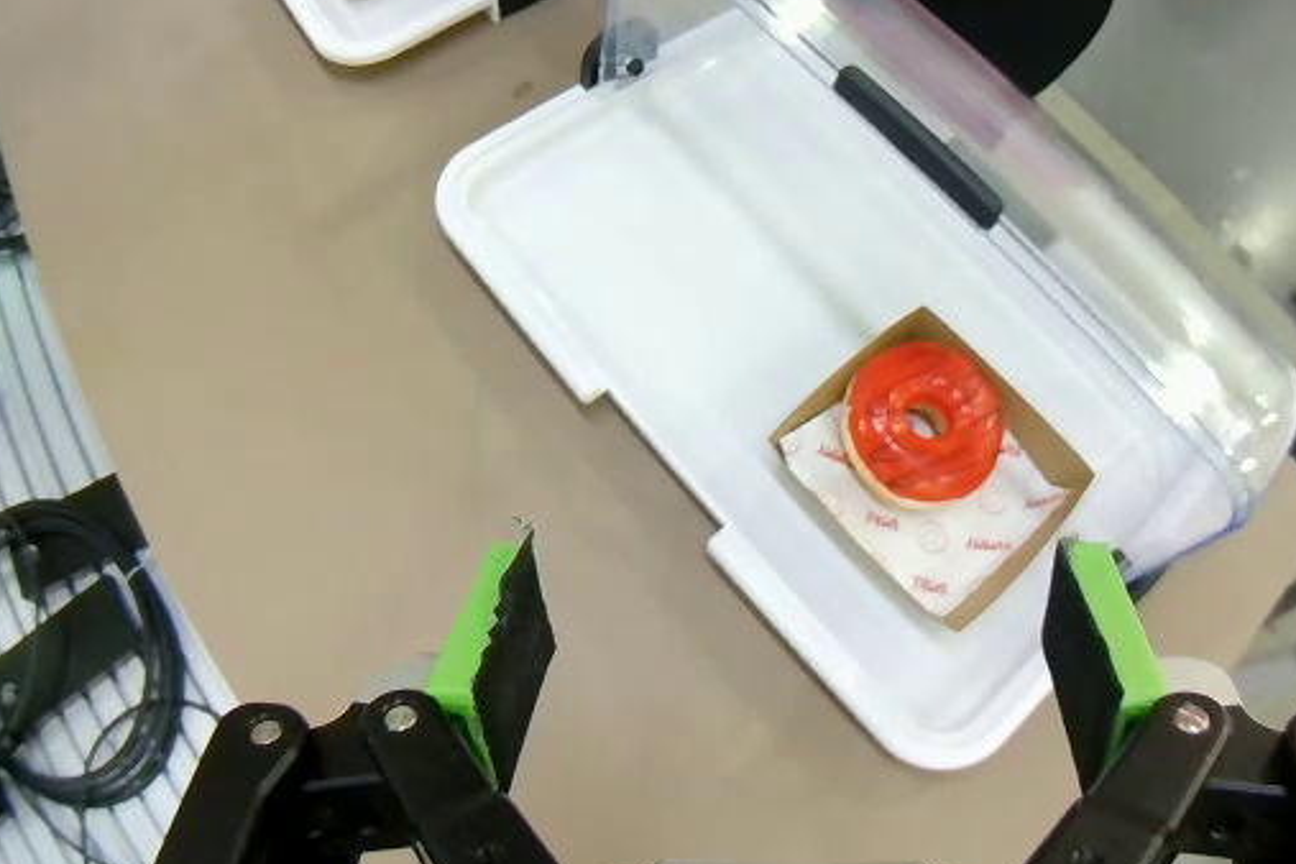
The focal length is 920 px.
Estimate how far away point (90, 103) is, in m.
0.54
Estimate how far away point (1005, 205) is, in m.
0.37
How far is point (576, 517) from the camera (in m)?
0.48
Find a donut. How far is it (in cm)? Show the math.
Pixel: (916, 382)
Endpoints: (924, 341), (924, 507)
Apparent span = 507 - 341 = 166 px
Real span ≈ 9.4 cm
Depth = focal length · real span / apparent span = 920 · 9.4 / 166 = 52.1 cm
